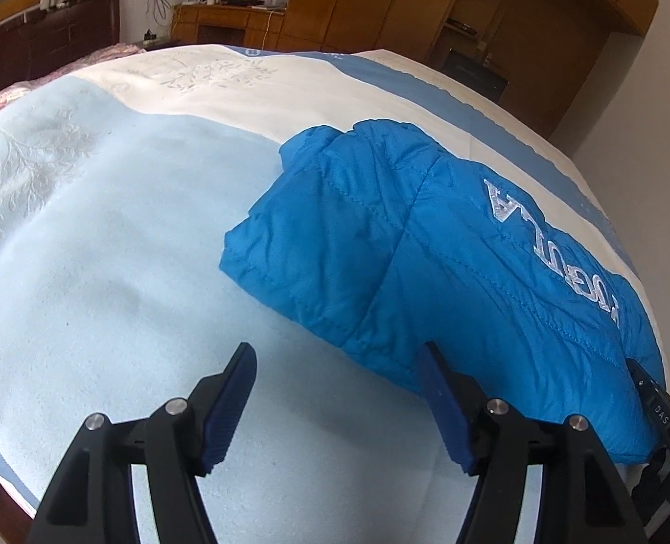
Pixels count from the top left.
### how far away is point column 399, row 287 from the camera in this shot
~5.5 inches

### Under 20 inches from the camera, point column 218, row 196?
Yes

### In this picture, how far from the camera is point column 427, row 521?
~4.2 inches

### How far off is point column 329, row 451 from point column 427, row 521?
~2.6 inches

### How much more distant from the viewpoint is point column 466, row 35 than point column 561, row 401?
~55.9 inches

